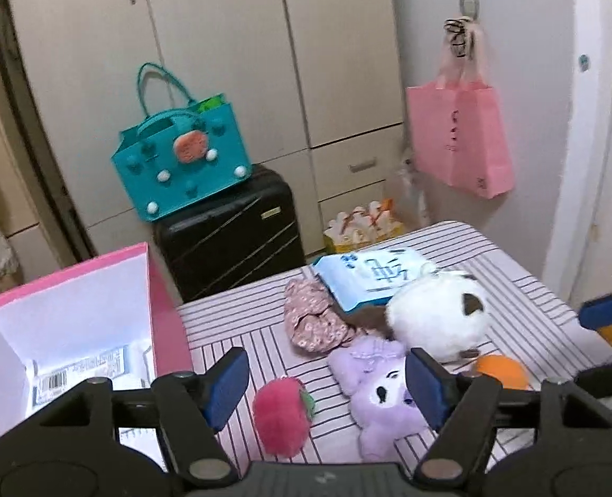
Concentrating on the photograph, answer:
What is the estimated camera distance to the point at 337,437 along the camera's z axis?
280 millimetres

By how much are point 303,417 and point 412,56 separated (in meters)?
1.136

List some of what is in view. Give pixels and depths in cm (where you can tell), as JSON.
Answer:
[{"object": "pink bag", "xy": [461, 138], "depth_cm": 89.2}, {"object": "purple plush", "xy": [380, 396], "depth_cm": 26.6}, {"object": "orange ball", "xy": [503, 371]}, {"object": "teal bag", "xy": [180, 170], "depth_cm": 87.4}, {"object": "blue tissue pack", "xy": [373, 274], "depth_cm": 38.2}, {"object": "striped table", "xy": [551, 318], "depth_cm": 33.7}]

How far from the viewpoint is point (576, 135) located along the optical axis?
0.644 m

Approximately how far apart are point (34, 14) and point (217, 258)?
2.670 ft

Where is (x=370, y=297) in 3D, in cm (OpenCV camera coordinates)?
(5.7, 4.4, 34.8)

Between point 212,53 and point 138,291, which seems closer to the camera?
point 138,291

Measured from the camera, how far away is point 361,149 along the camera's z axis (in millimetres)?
1247

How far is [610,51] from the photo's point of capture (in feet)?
1.789

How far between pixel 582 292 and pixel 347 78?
916 millimetres

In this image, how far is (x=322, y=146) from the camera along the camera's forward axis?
1.188 meters

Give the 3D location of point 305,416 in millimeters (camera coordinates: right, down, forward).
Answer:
(-1, 120, 265)

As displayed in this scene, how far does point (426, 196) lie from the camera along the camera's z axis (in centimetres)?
124.6

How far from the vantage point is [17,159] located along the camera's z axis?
929 millimetres

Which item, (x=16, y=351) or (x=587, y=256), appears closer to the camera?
(x=16, y=351)

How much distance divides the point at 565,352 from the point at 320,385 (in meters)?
0.230

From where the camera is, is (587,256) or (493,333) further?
(587,256)

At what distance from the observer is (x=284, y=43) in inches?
38.72
